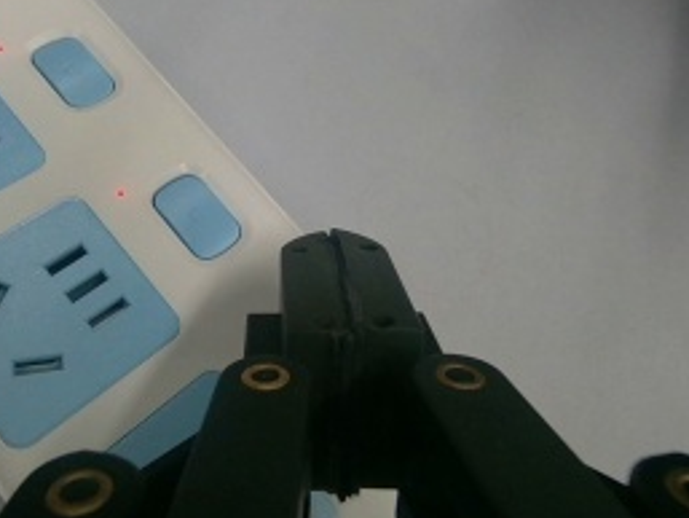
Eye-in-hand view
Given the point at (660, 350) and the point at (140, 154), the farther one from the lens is the point at (660, 350).
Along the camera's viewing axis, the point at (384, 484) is 8.2 cm out.
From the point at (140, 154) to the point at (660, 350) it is 14.9 cm.
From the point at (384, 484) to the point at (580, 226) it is 12.6 cm.
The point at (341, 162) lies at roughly 16.5 cm from the camera.
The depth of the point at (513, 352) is 15.7 cm.
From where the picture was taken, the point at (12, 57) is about 11.4 cm away.
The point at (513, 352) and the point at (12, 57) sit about 13.8 cm from each other.
